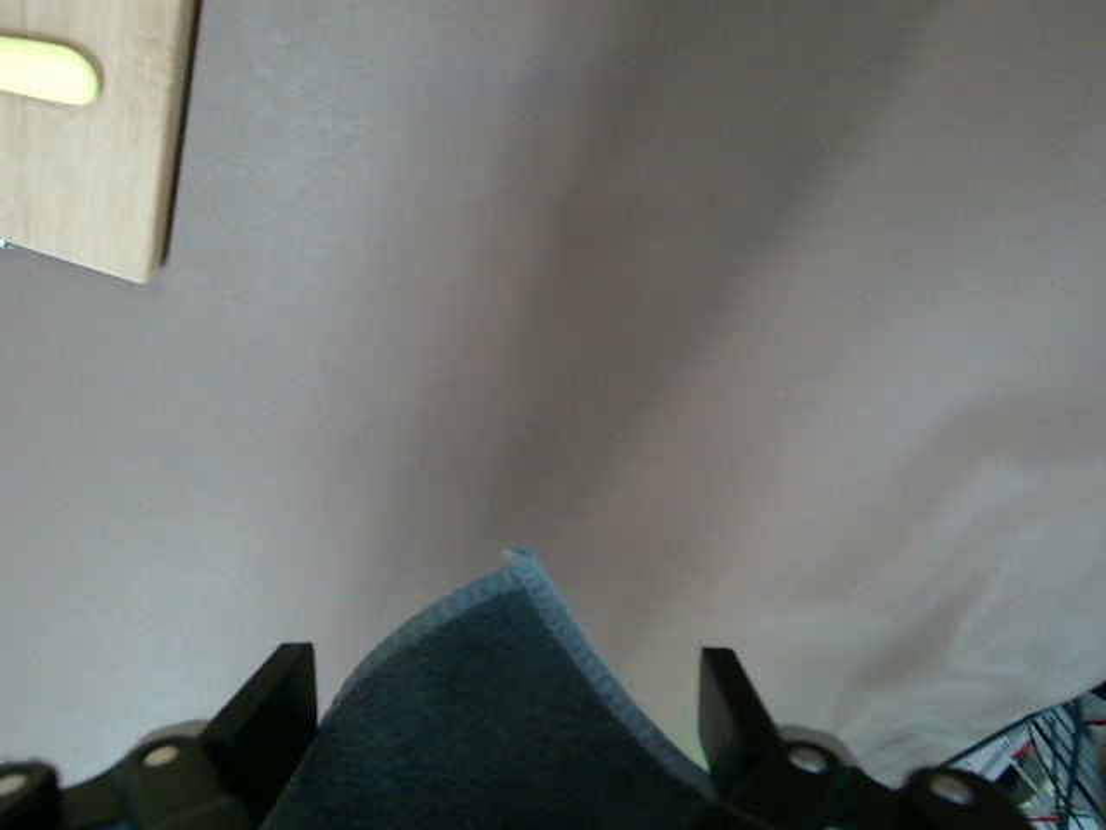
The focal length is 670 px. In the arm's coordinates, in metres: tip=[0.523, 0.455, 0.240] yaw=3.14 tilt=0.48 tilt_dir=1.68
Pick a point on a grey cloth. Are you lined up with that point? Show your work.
Grey cloth: pixel (486, 718)
Spot straight below the gripper: (505, 283)
Error right in the picture ≈ -0.005 m
Error up in the picture ≈ 0.017 m, after correcting for the viewing angle (in raw pixels, the point is below the landing spot)
Picture right, in the arm's axes = (cos(yaw), sin(yaw)) = (cos(3.14), sin(3.14)) = (-1.000, 0.002)
Picture up, in the arm's axes = (-sin(yaw), cos(yaw)) = (-0.002, -1.000)
Move = error right × picture right + error up × picture up = -0.005 × (-1.000, 0.002) + 0.017 × (-0.002, -1.000) = (0.005, -0.017) m
New position = tip + move = (0.523, 0.455) + (0.005, -0.017) = (0.528, 0.438) m
Distance to move = √(0.005² + (-0.017)²) = 0.018 m
Lined up (within 0.02 m)? 0.018 < 0.02, so yes
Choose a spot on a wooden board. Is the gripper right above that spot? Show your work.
Wooden board: pixel (87, 172)
Spot straight below the gripper: (505, 283)
Error right in the picture ≈ -0.186 m
Error up in the picture ≈ 0.068 m
Picture right, in the arm's axes = (cos(yaw), sin(yaw)) = (cos(3.14), sin(3.14)) = (-1.000, 0.002)
Picture up, in the arm's axes = (-sin(yaw), cos(yaw)) = (-0.002, -1.000)
Move = error right × picture right + error up × picture up = -0.186 × (-1.000, 0.002) + 0.068 × (-0.002, -1.000) = (0.186, -0.068) m
New position = tip + move = (0.523, 0.455) + (0.186, -0.068) = (0.709, 0.387) m
Distance to move = √(0.186² + (-0.068)²) = 0.198 m
Lined up (within 0.02 m)? 0.198 ≥ 0.02, so no
